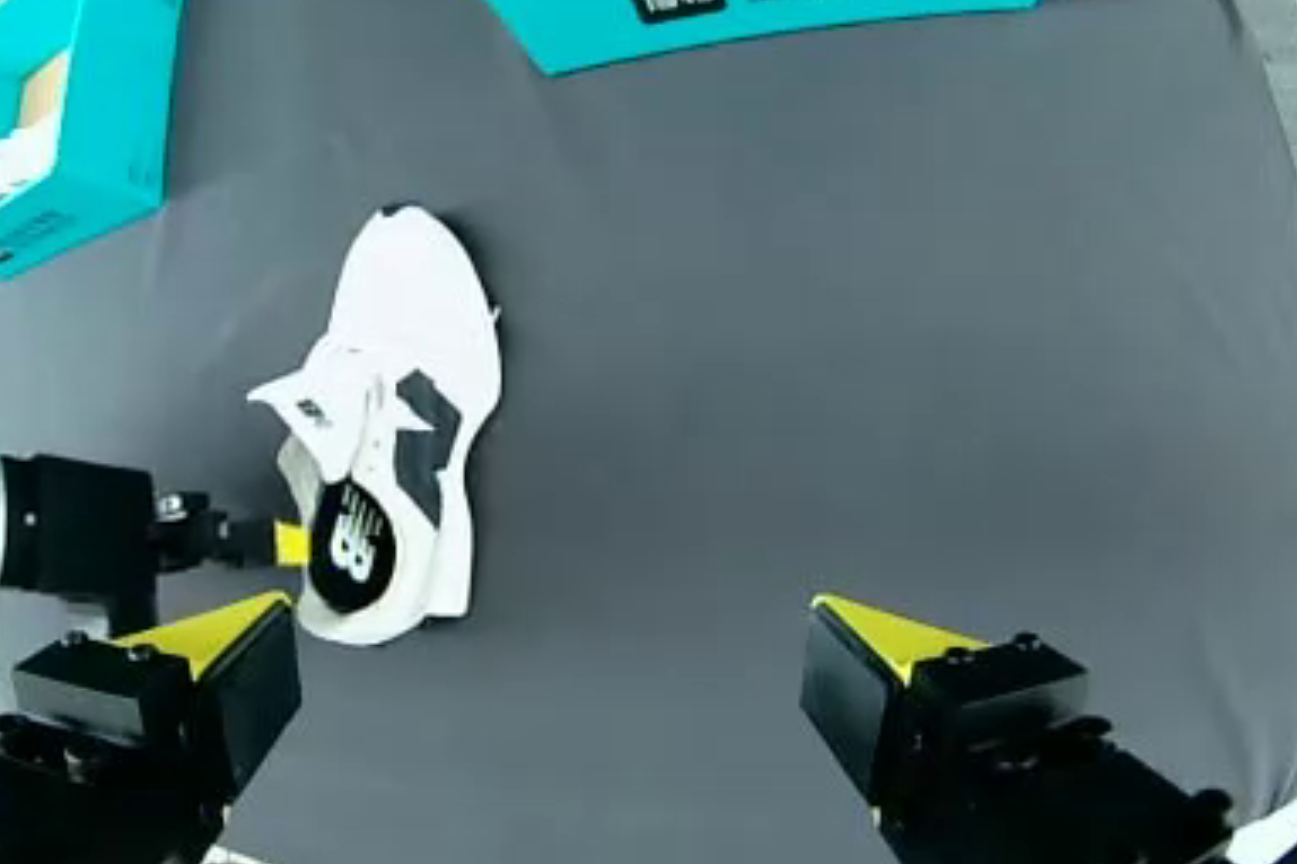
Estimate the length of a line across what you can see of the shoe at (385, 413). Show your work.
Physical span ≈ 24.7 cm
Edge pixels: (350, 249), (428, 614)
Apparent span = √((428 - 350)² + (614 - 249)²) = 373 px
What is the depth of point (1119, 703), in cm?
32.4
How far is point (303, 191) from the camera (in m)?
0.55
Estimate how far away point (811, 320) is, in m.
0.42
